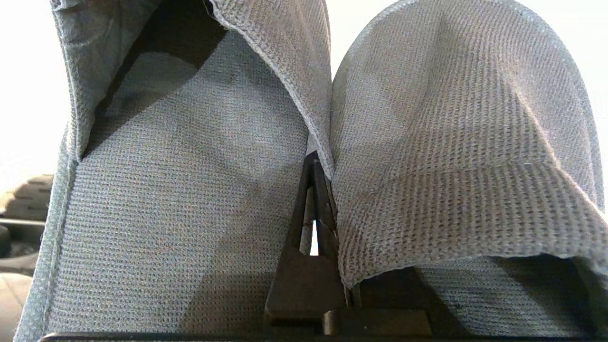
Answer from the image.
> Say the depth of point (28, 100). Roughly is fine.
Approx. 427mm
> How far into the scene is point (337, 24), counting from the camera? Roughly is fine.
Approx. 388mm
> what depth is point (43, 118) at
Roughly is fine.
Approx. 435mm
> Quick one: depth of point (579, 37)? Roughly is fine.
Approx. 393mm
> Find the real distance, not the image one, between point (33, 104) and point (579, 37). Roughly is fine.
Approx. 742mm
